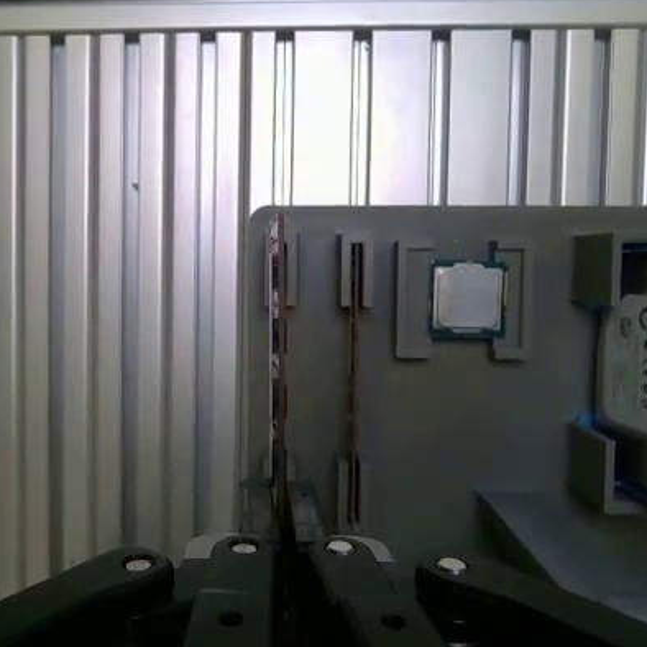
### Set the gripper width for the square processor: how wide is it?
34 mm

